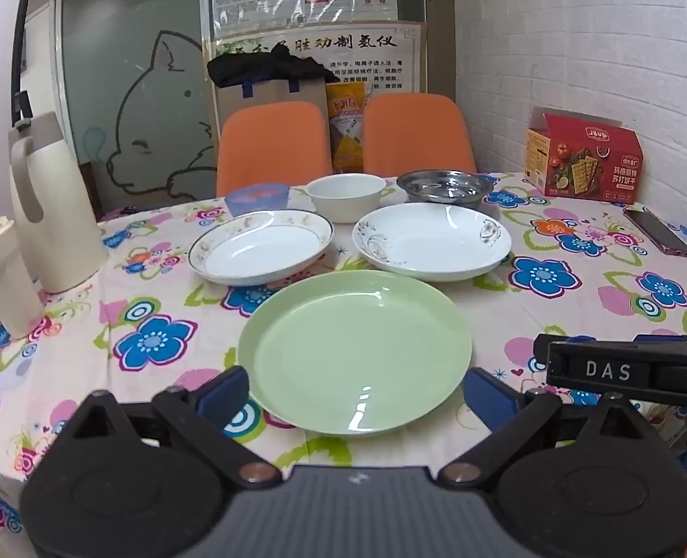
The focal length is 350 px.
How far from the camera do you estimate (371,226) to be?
0.423 meters

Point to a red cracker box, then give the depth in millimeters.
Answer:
(585, 159), 500 millimeters

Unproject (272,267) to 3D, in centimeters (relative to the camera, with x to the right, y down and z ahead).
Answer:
(-8.1, -1.4, 39.5)

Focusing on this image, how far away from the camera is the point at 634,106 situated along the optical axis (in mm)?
466

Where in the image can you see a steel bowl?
[445, 188]

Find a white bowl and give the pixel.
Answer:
(347, 195)

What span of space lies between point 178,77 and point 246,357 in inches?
60.80

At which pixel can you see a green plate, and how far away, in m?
(354, 349), 0.276 m

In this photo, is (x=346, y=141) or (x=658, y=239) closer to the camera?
(x=658, y=239)

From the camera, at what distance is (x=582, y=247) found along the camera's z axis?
1.279ft

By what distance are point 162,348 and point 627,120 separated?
89.5 centimetres

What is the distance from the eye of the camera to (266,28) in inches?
45.95

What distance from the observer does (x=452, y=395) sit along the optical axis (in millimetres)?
228

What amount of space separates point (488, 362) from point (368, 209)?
283 mm

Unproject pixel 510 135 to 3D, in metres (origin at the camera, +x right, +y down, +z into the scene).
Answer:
(0.557, -0.489, 1.012)

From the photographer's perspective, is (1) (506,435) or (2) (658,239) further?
(2) (658,239)

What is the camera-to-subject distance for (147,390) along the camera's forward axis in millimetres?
246

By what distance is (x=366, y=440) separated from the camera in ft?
0.672

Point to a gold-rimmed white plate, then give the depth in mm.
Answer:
(260,246), 439 mm

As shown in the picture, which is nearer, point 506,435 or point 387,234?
point 506,435

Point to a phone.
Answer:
(658, 232)

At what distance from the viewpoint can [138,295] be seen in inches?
14.54

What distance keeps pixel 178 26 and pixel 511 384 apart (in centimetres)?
172.3
